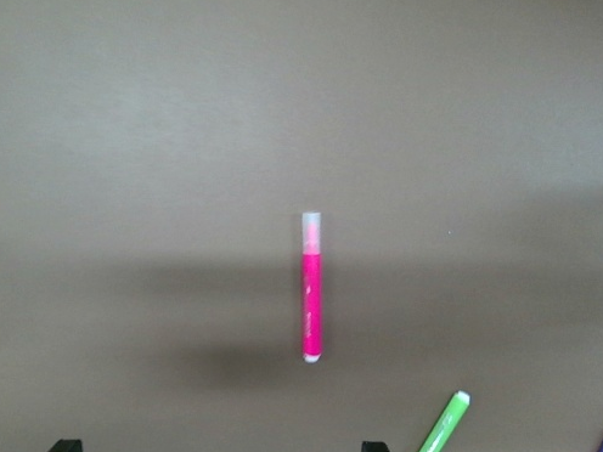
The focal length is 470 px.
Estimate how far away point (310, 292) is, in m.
0.410
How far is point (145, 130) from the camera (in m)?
0.376
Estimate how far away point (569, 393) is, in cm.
46.8
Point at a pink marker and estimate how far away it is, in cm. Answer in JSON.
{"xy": [313, 259], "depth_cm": 40.5}
